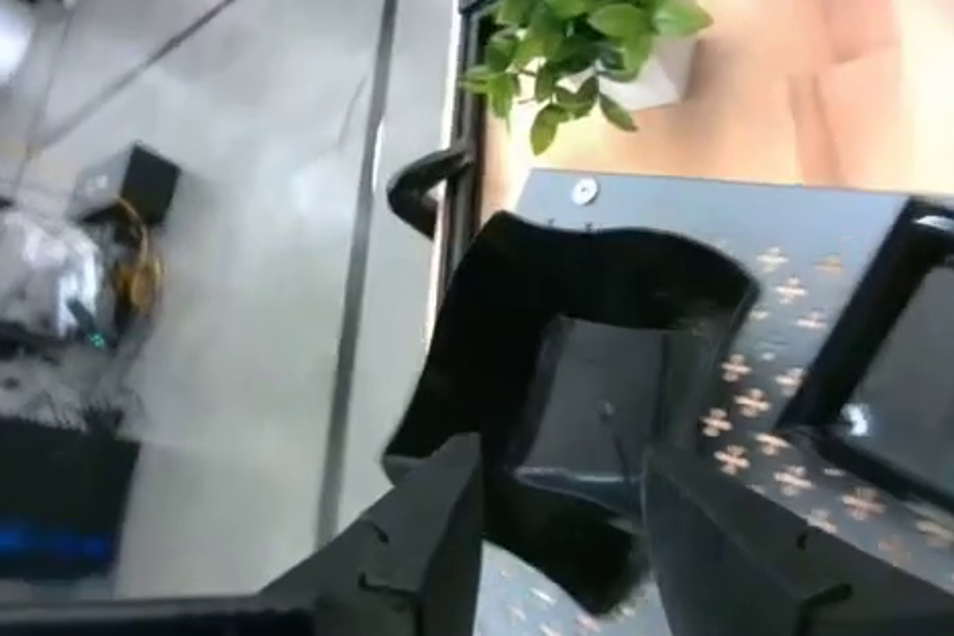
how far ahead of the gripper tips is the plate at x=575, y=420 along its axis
About 3.3 in along the axis.
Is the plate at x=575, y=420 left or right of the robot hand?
Pretty sure it's right.
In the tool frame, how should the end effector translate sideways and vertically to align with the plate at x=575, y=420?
You'd move 0.4 in right and 1.3 in down.
